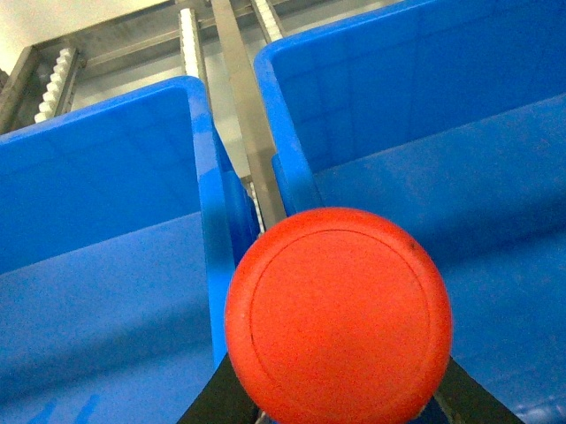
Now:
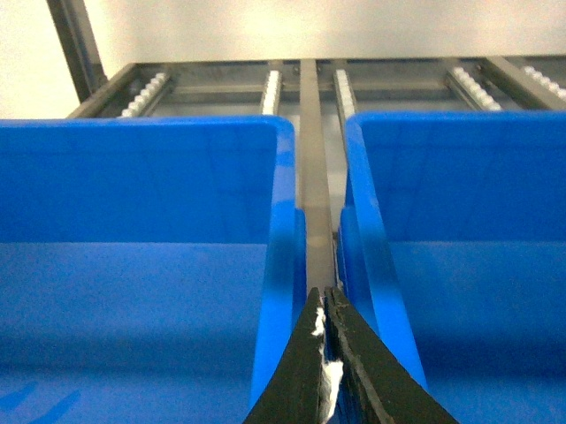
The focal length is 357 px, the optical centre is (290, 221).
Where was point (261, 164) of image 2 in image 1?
[186, 131]
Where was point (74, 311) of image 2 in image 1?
[66, 325]
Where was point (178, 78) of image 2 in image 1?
[85, 48]
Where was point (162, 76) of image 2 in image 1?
[67, 52]
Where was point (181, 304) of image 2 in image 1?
[163, 286]
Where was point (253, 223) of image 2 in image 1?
hidden
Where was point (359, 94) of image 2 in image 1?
[282, 8]
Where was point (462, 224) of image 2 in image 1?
[407, 125]
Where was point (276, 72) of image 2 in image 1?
[187, 10]
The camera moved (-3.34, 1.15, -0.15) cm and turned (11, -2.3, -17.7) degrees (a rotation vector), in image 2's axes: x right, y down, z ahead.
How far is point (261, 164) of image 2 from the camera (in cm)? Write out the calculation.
In image 1: (186, 131)
Lens distortion: small
Without the rotation = (186, 131) rotated by (-11, 2.3, 17.7) degrees = (225, 177)
Parallax in x = 225 − 261 = -36 px
Pixels from centre = 225 − 290 = -65 px
Depth = (focal length × move right − pixels from centre × move ahead) ÷ parallax = (357 × (-3.34) − (-65) × (-0.15)) ÷ (-36) = (-1192.38 − 9.75) ÷ (-36) = -1202.13 ÷ (-36) = 33.4 cm
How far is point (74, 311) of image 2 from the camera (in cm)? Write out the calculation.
In image 1: (66, 325)
Lens distortion: small
Without the rotation = (66, 325) rotated by (-11, 2.3, 17.7) degrees = (41, 324)
Parallax in x = 41 − 74 = -33 px
Pixels from centre = 41 − 290 = -249 px
Depth = (focal length × move right − pixels from centre × move ahead) ÷ parallax = (357 × (-3.34) − (-249) × (-0.15)) ÷ (-33) = (-1192.38 − 37.35) ÷ (-33) = -1229.73 ÷ (-33) = 37.3 cm
